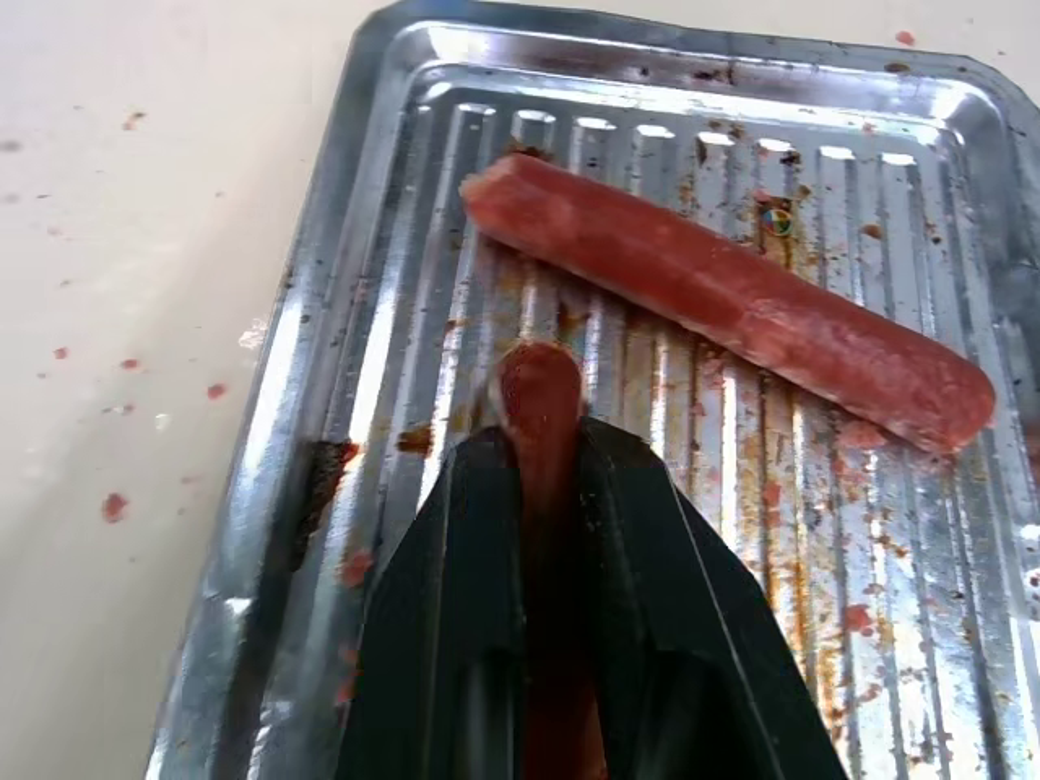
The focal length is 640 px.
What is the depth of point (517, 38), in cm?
14.9
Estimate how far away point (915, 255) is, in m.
0.132
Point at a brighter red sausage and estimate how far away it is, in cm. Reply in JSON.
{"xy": [732, 306], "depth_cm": 11.5}
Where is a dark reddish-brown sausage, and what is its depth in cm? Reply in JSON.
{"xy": [540, 397], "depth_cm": 9.7}
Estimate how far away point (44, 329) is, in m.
0.128
